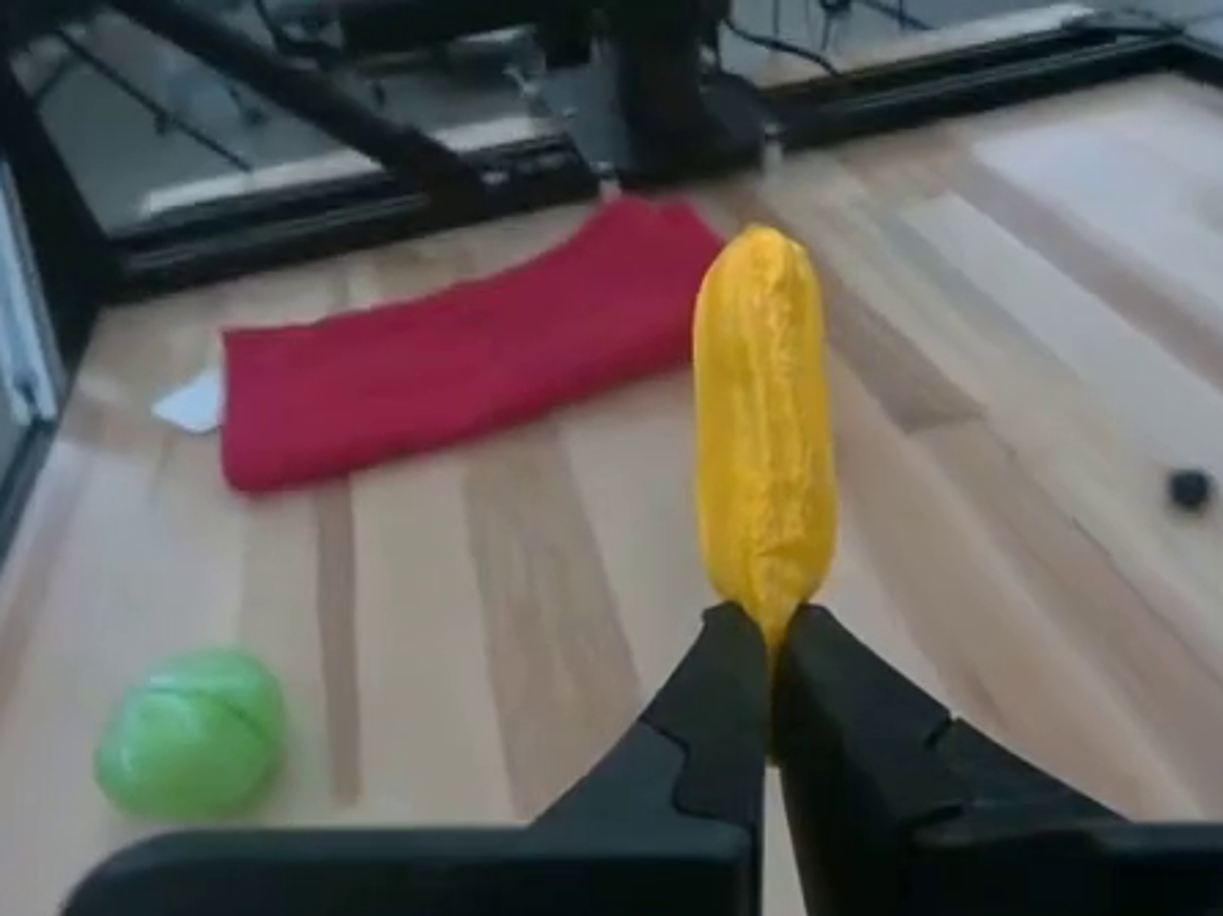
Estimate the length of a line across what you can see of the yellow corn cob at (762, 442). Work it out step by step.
True size ≈ 1.5 cm
Edge pixels: (699, 444), (828, 441)
Size in pixels = √((828 − 699)² + (444 − 441)²) = 129 px
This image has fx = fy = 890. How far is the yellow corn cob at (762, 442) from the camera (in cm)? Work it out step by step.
Distance = focal length × true size ÷ size in pixels = 890 × 1.5 ÷ 129 = 10.3 cm
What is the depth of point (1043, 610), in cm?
28.9
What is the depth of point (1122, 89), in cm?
61.2
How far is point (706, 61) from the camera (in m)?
0.554
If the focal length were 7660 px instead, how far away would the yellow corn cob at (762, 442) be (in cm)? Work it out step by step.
Distance = focal length × true size ÷ size in pixels = 7660 × 1.5 ÷ 129 = 89.1 cm
